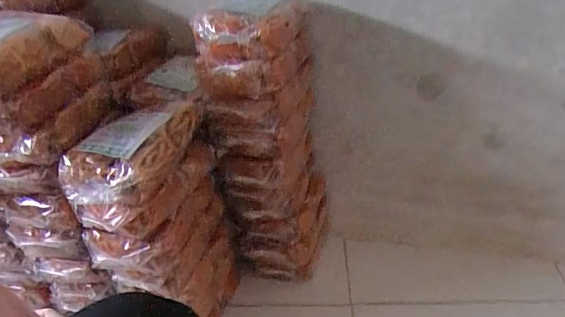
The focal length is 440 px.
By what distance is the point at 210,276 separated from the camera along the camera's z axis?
73.7 centimetres

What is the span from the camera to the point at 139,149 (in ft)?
1.802

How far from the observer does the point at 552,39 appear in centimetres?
67.9

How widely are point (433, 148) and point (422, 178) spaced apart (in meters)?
0.070

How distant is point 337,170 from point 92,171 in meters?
0.497

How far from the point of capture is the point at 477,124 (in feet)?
2.612

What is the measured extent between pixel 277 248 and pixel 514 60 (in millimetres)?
512

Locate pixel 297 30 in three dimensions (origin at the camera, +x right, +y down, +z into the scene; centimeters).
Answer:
(2.3, -19.8, 68.1)

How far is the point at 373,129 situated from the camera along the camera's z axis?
0.852 metres

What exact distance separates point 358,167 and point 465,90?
0.825 feet

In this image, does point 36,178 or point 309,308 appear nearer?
point 36,178

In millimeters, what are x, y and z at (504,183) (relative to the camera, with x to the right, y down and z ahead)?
(416, 46, 825)

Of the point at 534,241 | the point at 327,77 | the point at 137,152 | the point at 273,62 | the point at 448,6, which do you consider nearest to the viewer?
the point at 137,152

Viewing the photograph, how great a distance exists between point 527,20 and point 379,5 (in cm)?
25.7

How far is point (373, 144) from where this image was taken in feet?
2.852

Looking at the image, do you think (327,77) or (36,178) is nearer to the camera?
(36,178)

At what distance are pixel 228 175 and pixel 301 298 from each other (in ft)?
0.914

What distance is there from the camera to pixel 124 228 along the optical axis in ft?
1.902

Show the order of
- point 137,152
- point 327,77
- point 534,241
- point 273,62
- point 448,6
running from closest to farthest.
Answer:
1. point 137,152
2. point 273,62
3. point 448,6
4. point 327,77
5. point 534,241

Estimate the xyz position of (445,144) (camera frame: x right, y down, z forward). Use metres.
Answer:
(0.308, -0.027, 0.833)

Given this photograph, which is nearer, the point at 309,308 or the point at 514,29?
the point at 514,29

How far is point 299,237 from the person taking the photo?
80.7 cm

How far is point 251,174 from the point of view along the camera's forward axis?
2.280 ft
